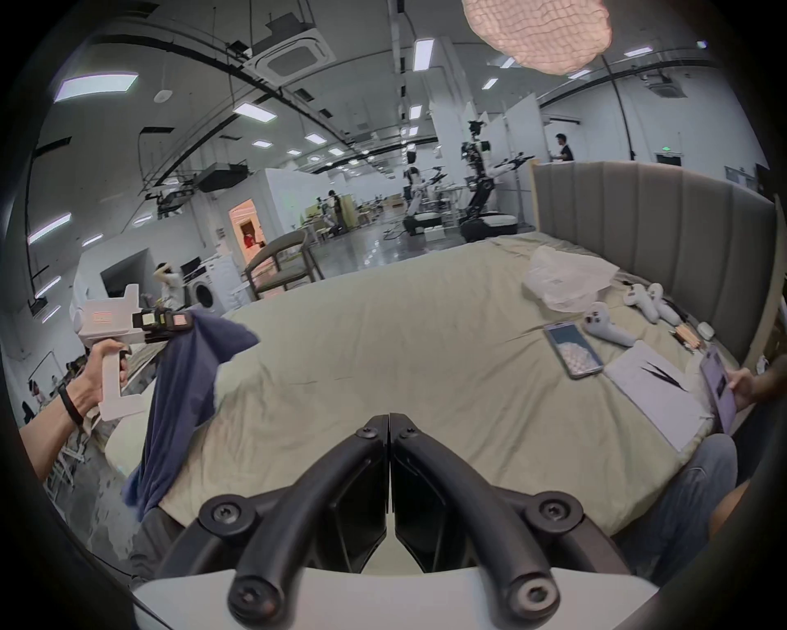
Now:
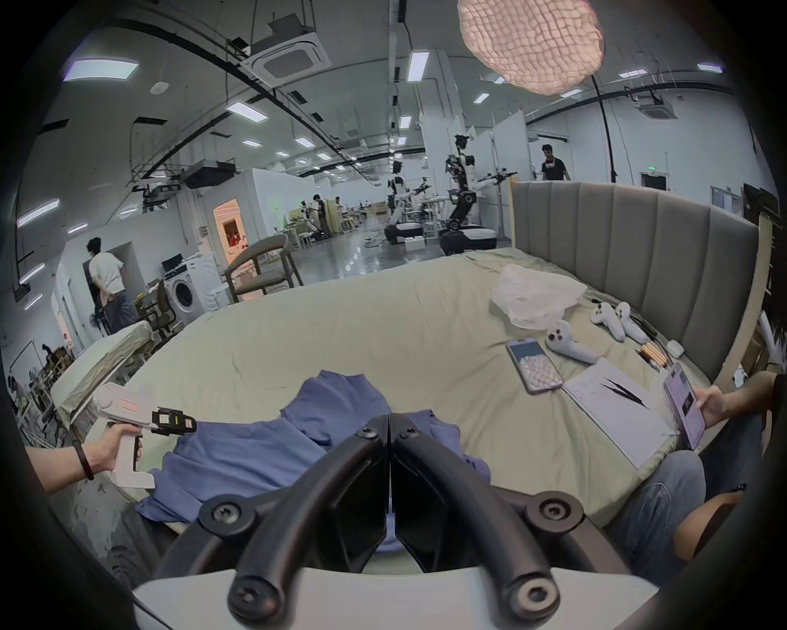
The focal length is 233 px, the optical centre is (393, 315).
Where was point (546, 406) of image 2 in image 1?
[589, 391]
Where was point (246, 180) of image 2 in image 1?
[260, 180]
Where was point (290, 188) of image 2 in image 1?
[304, 185]
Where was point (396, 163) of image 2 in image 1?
[410, 153]
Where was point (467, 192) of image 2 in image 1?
[484, 179]
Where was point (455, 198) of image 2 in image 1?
[473, 185]
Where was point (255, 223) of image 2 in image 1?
[272, 222]
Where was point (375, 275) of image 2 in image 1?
[399, 265]
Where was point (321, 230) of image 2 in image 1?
[339, 225]
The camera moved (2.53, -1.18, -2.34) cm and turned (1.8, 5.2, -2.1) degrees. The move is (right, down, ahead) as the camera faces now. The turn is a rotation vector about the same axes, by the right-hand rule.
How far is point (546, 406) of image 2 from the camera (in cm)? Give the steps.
In image 1: (589, 391)
Lens distortion: too large to triangulate
Depth by eye ≈ 31.5 cm
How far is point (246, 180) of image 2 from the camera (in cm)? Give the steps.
In image 1: (260, 180)
Lens distortion: too large to triangulate
Depth by eye ≈ 540.7 cm
